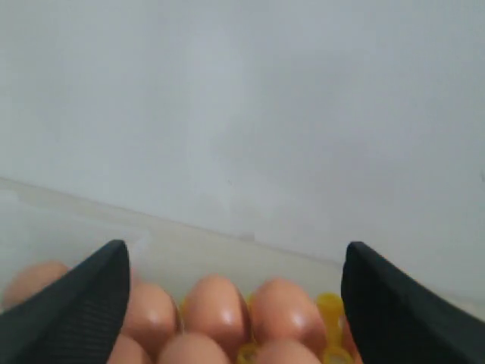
Where's the brown egg at (285, 312) relative to the claw, left or right? Tell me briefly.
=> Pretty sure it's right.
Does the TCP fall short of the brown egg at (285, 312) after 4cm along its heading? Answer yes or no.
=> Yes
Vertical offset of the brown egg at (285, 312) w.r.t. gripper axis, gripper frame. Round it. Tell me briefly.
=> Nudge it 8cm down.
